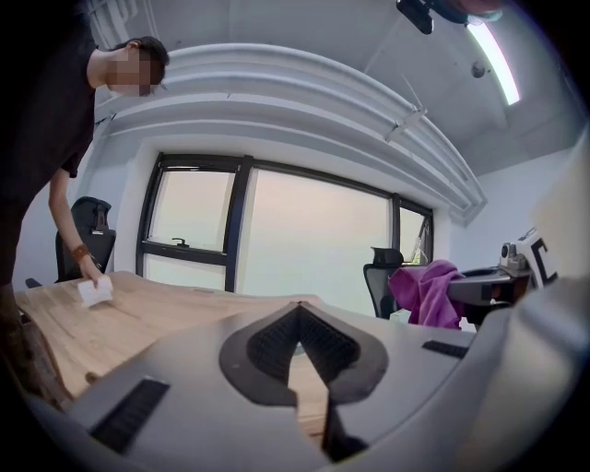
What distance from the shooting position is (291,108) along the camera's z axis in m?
0.760

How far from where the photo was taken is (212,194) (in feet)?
3.441

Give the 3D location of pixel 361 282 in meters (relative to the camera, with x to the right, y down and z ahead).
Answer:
(0.669, 0.484, 1.285)

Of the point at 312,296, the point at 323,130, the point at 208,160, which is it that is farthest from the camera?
the point at 208,160

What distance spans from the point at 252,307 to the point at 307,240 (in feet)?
2.476

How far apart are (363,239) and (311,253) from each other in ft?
1.875

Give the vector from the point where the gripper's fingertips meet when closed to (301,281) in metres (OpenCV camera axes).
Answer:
(0.047, 0.357, 1.065)

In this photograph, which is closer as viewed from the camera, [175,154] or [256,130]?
[256,130]

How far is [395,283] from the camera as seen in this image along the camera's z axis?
0.202m

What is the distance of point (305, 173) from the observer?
1188 mm

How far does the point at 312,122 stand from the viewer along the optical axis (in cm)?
87.0

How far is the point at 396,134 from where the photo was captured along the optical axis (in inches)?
30.93

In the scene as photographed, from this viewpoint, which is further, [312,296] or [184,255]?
[184,255]

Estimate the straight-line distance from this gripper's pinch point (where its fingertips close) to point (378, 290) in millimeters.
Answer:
925

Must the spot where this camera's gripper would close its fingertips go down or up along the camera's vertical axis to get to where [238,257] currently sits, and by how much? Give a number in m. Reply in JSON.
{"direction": "down", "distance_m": 0.129}

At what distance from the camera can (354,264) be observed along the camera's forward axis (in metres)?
1.278

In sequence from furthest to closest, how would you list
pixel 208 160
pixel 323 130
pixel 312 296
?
pixel 208 160 > pixel 323 130 > pixel 312 296

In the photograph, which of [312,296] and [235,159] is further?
[235,159]

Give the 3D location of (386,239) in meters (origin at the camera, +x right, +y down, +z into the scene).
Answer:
(1.003, 0.050, 1.371)

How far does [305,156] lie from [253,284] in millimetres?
1127

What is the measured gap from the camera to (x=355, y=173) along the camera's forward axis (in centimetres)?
115.0

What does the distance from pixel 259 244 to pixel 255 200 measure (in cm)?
38.0

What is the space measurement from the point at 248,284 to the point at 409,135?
1.782 metres

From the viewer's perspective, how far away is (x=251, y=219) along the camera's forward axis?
1.130m

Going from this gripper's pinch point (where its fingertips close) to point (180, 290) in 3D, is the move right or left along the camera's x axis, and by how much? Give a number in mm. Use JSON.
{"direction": "left", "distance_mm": 619}

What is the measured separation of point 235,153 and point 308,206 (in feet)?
2.571

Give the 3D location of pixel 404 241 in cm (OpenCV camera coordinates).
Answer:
(135.1, 7.9, 147.1)
